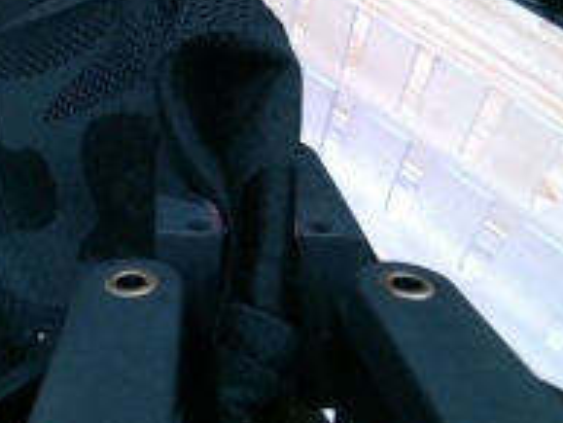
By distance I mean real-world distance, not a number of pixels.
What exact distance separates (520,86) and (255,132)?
0.39 metres

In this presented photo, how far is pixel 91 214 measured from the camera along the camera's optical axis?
121 millimetres

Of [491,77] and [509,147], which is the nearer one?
[509,147]

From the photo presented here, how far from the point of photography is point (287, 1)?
356 millimetres

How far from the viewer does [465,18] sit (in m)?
0.49

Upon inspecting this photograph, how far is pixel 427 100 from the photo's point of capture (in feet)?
1.07

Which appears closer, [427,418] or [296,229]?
[427,418]

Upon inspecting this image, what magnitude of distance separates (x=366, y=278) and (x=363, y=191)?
0.803 ft

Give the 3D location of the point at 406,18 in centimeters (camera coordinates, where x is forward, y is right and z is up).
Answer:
(47.0, 9.0, 14.0)

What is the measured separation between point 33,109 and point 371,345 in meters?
0.09

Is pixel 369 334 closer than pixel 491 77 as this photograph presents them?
Yes

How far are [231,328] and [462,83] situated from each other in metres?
0.26

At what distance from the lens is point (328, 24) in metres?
0.35

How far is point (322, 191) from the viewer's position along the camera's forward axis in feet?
0.30

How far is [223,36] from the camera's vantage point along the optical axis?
0.344ft

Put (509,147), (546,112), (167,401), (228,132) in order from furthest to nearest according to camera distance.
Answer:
(546,112) > (509,147) > (228,132) > (167,401)

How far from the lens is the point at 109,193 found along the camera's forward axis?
11.8 cm

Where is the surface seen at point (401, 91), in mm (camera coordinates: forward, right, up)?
(336, 60, 62)

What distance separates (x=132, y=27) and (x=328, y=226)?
0.211 feet

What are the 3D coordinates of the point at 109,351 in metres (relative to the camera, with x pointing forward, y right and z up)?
(0.061, -0.017, -0.014)

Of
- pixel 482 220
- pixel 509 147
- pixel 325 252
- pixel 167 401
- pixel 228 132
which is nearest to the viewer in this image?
pixel 167 401

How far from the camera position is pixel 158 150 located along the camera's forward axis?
101mm

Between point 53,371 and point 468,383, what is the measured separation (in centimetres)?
3.8
